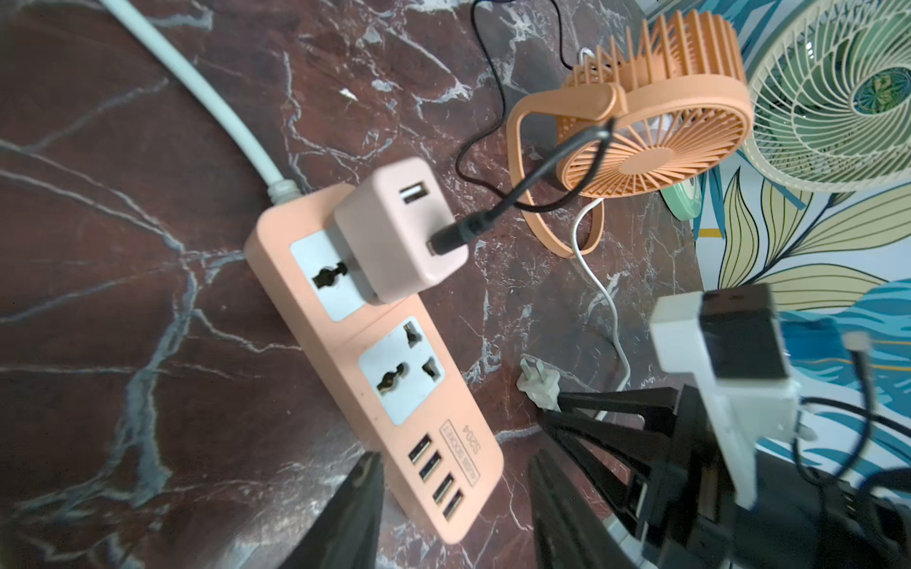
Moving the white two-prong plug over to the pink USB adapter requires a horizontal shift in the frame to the left.
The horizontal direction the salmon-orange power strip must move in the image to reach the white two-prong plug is right.
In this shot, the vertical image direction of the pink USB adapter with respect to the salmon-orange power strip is up.
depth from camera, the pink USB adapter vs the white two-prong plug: closer
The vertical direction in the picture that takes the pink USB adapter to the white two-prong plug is down.
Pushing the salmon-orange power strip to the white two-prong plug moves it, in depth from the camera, farther
